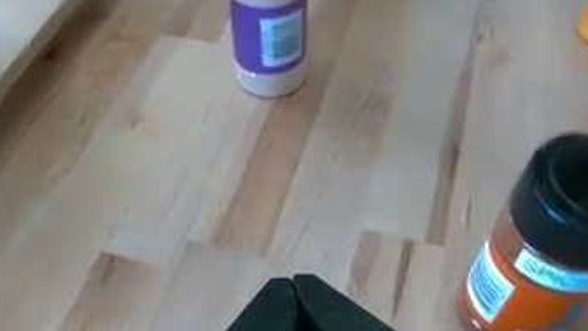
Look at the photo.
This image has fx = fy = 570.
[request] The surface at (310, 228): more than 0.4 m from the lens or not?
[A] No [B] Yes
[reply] [A] No
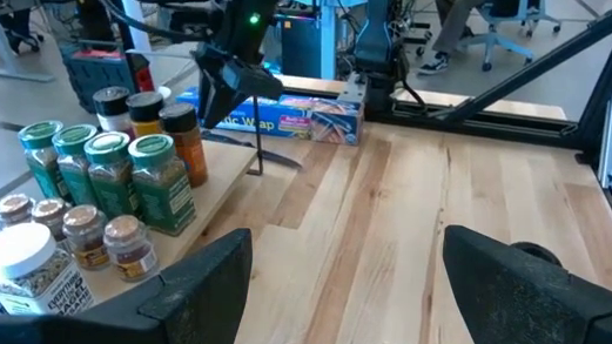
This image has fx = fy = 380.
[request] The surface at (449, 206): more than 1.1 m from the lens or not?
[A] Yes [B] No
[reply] [B] No
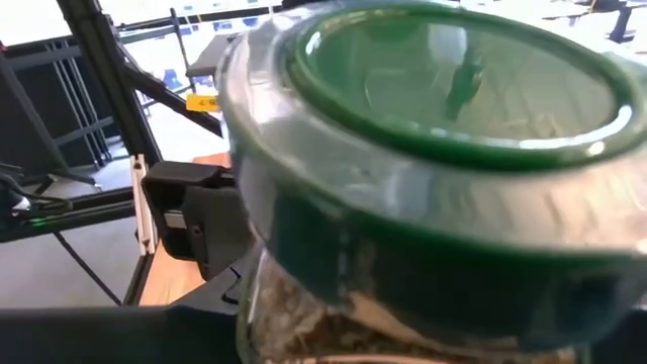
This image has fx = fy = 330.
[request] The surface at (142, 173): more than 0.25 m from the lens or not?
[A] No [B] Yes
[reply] [B] Yes
